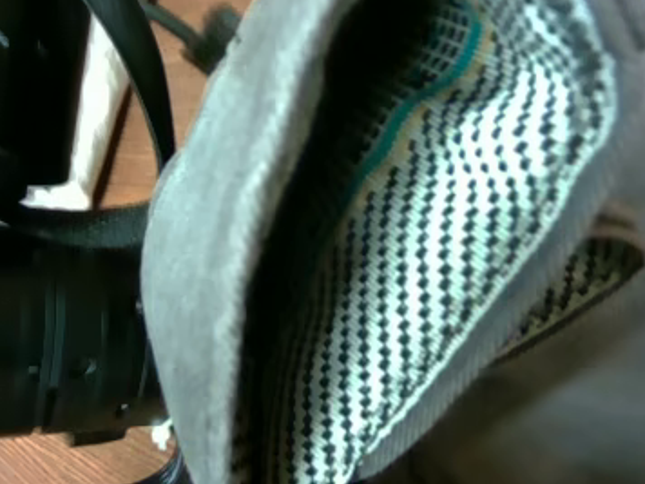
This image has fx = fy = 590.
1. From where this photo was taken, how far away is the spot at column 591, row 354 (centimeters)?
About 22.0 centimeters.
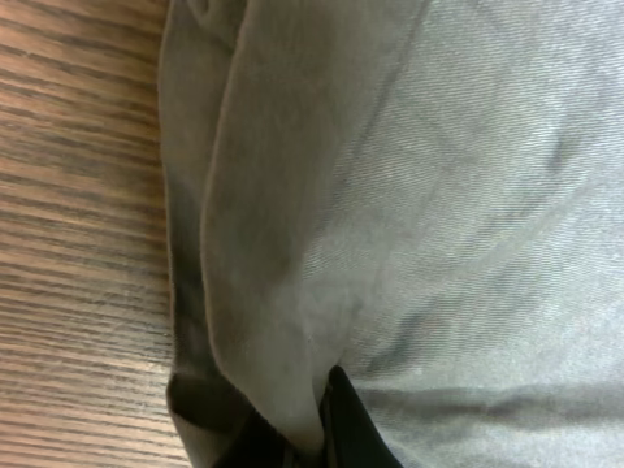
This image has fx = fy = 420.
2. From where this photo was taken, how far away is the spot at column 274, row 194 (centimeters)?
About 8.0 centimeters.
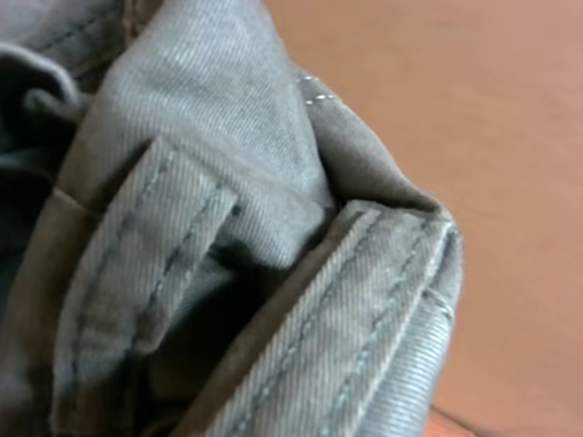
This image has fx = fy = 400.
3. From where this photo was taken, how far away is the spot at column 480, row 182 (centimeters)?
About 27.4 centimeters.
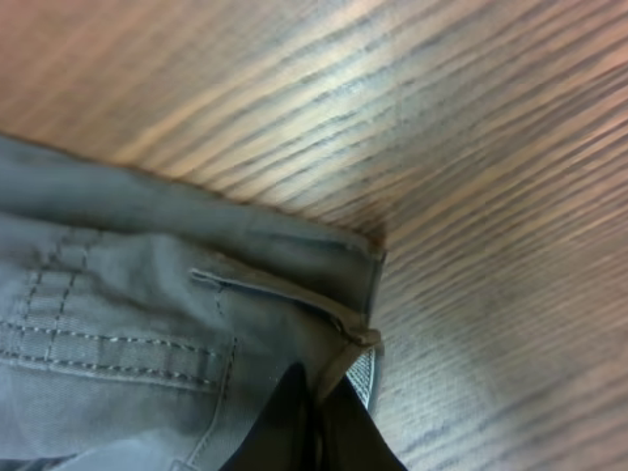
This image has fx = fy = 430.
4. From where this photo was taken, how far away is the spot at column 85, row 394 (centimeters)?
About 17.4 centimeters.
